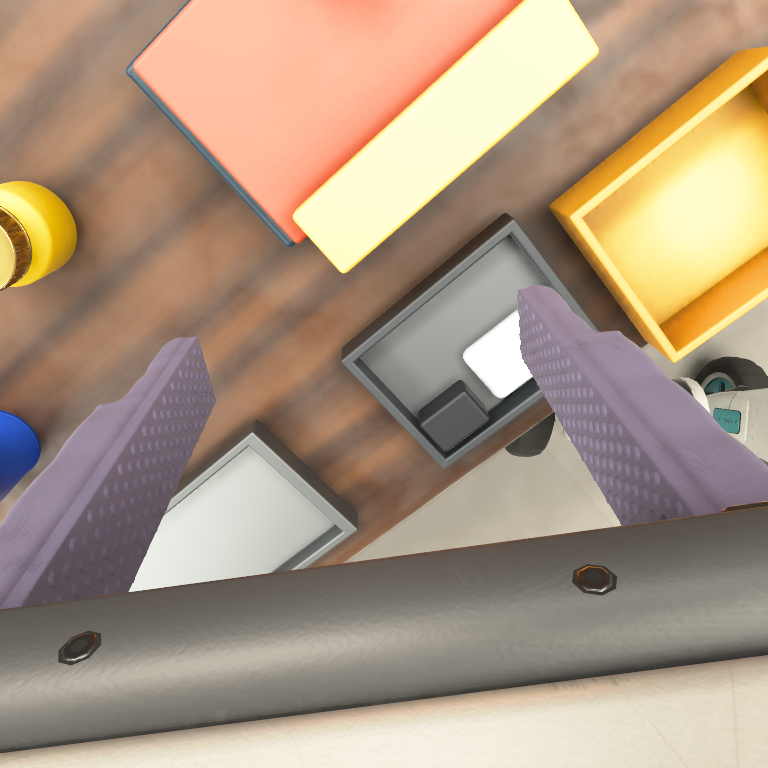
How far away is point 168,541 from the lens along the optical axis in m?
0.485

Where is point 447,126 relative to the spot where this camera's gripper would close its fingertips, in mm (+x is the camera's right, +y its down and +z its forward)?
(37, -110, 95)

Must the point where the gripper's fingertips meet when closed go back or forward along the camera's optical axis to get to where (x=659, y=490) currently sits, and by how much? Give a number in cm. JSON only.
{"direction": "back", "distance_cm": 10.1}

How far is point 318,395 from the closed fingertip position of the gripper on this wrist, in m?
0.246

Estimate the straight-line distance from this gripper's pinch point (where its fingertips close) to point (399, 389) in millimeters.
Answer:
235

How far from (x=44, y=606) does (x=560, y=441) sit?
4.384 feet

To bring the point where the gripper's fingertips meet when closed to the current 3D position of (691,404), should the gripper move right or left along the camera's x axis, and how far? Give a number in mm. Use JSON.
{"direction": "right", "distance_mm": 66}

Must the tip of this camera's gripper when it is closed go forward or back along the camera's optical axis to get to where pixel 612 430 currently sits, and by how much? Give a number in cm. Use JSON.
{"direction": "back", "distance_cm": 8.2}

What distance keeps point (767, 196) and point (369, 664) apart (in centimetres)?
43.8

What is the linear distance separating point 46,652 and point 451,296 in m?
0.364

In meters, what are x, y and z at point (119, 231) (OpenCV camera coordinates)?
(-0.166, -0.096, 0.399)

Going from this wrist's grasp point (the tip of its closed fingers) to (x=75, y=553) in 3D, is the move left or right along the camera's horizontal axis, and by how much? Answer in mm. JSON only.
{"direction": "left", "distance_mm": 48}

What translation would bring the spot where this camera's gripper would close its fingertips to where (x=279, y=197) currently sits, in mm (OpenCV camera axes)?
(-48, -85, 126)

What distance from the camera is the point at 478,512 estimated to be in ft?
4.630

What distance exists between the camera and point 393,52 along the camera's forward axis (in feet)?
1.010

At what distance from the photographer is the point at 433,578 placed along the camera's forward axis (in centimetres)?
7.4

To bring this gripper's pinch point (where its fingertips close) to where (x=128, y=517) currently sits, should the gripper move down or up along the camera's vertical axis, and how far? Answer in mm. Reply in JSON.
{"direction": "down", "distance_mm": 41}

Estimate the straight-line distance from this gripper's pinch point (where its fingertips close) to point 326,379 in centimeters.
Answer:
24.0

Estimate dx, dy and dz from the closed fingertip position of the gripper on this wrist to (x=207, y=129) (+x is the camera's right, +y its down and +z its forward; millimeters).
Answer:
(-81, -114, 109)

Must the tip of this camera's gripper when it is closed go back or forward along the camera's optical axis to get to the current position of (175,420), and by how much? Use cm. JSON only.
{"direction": "back", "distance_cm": 3.4}
